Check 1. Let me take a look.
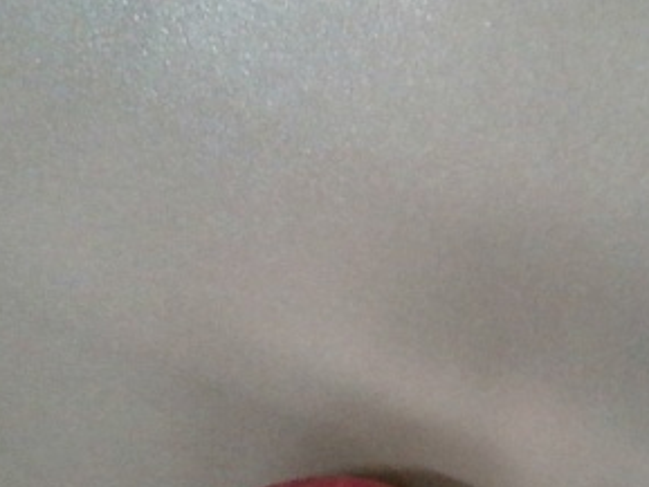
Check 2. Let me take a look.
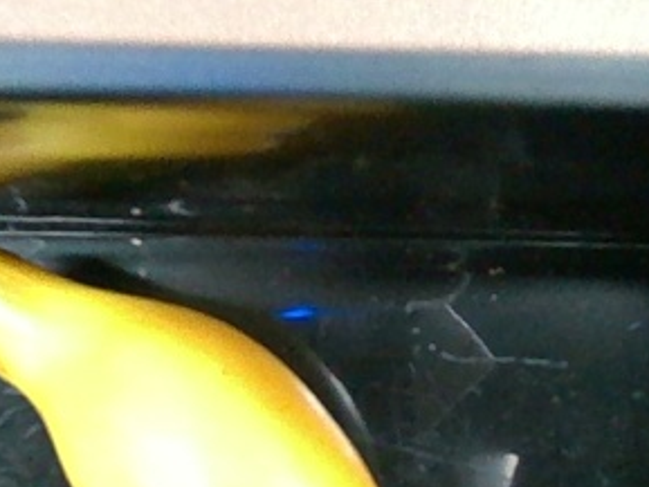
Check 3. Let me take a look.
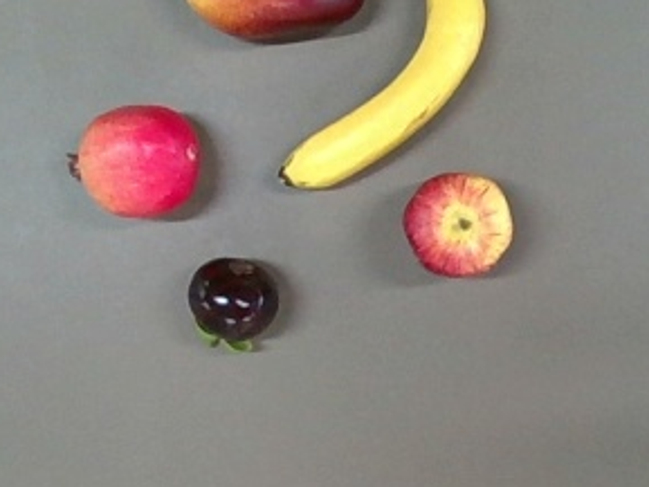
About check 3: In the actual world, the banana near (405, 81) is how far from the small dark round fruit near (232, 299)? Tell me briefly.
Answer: ~18.3 cm
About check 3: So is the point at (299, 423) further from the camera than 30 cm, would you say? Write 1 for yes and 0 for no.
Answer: 1
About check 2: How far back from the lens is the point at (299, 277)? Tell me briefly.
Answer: Approximately 16.0 cm.
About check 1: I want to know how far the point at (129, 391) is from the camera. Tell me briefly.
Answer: Looks like 19.0 cm.
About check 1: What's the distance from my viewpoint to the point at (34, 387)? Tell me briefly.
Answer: 19.5 cm or so.
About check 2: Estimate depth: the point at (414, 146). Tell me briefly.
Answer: Maybe 8.5 cm.
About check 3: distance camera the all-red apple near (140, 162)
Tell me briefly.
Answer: Close to 57.4 cm.
